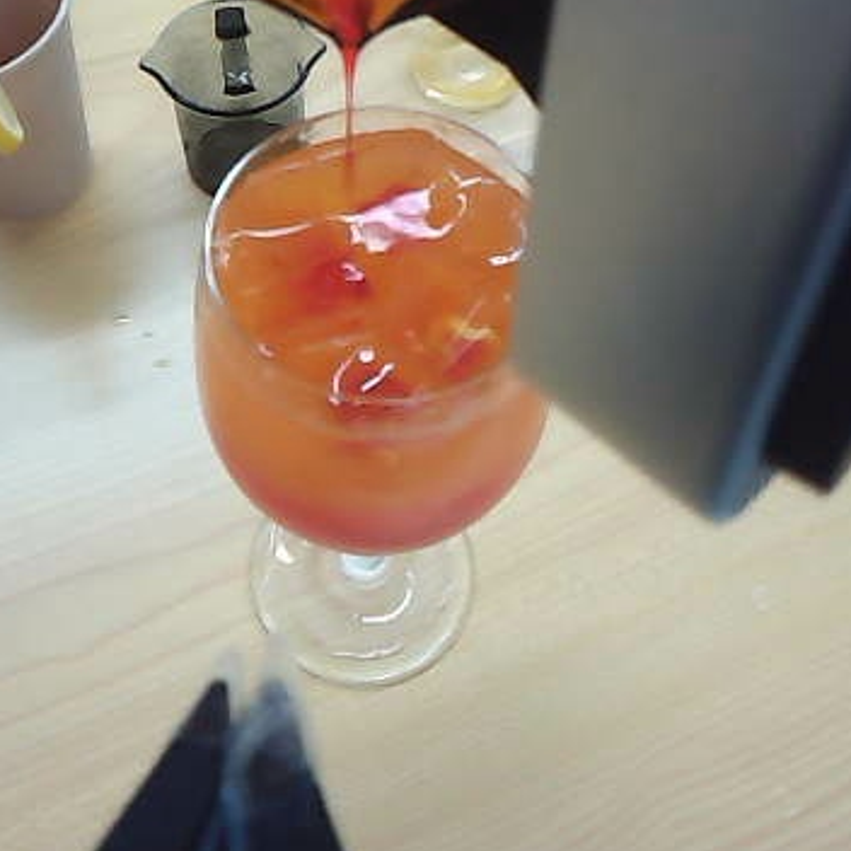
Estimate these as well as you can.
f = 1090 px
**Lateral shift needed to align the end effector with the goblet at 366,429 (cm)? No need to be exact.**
right 1 centimeter

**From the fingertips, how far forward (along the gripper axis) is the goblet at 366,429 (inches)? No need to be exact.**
3 inches

